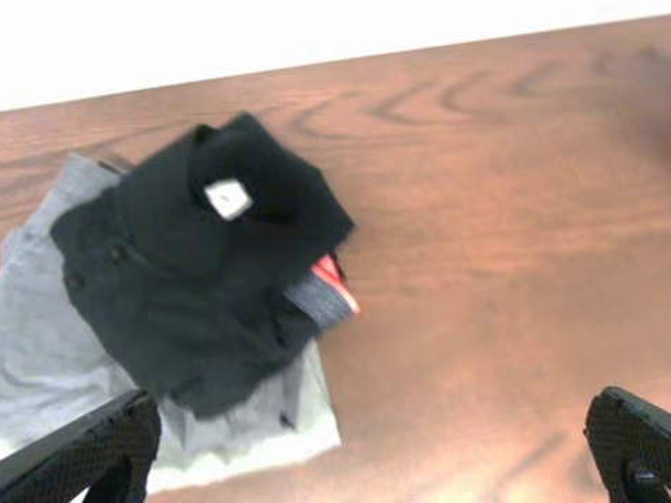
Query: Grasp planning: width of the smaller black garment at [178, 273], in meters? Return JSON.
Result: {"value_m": 0.227}
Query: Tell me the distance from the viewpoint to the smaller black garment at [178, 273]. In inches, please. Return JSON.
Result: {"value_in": 14.0}
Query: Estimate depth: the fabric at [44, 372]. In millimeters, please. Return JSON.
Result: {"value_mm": 369}
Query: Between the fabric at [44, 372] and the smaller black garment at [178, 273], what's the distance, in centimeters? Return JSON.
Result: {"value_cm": 14.4}
